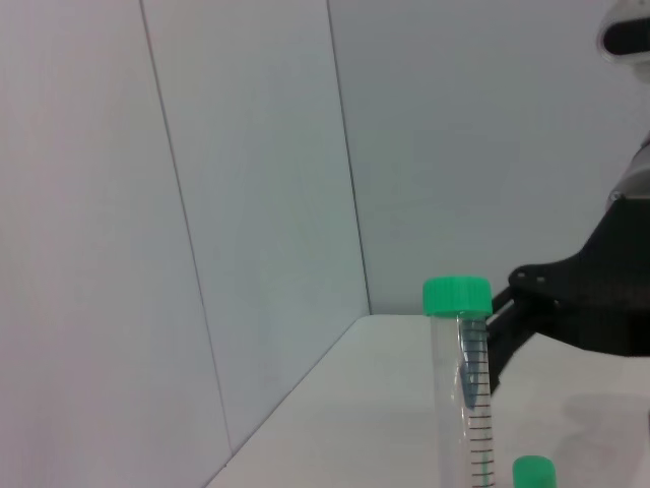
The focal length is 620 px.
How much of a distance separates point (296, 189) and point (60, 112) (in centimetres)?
34.0

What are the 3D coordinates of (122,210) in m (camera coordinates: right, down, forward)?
(-0.145, -0.027, 0.459)

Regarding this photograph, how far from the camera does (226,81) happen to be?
0.59 metres

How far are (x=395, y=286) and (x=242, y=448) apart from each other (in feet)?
1.25

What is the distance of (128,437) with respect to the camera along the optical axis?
1.508 ft

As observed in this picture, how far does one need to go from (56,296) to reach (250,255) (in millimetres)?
241

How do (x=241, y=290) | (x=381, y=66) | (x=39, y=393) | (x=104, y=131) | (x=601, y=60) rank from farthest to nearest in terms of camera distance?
(x=381, y=66)
(x=601, y=60)
(x=241, y=290)
(x=104, y=131)
(x=39, y=393)

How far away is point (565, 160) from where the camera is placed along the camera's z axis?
0.76 meters

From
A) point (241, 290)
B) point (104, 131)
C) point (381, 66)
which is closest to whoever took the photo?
point (104, 131)

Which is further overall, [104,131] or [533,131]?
[533,131]

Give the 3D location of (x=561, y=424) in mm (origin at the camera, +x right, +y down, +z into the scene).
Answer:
(216, 158, 555)

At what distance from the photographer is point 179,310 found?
1.695ft

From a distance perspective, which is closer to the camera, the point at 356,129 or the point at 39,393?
the point at 39,393

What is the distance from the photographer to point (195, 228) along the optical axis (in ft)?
1.77

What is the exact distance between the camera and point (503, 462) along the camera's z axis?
51.5 centimetres

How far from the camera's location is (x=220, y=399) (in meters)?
0.57

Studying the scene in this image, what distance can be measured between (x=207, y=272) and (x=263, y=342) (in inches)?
4.82

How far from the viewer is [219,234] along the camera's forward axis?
0.57 metres

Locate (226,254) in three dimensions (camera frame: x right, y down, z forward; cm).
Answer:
(-8.6, 0.7, 58.4)

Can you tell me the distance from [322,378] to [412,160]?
31.7cm

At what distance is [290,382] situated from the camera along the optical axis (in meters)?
0.69

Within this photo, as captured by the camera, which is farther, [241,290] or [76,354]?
[241,290]

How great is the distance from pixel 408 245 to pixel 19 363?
585 mm
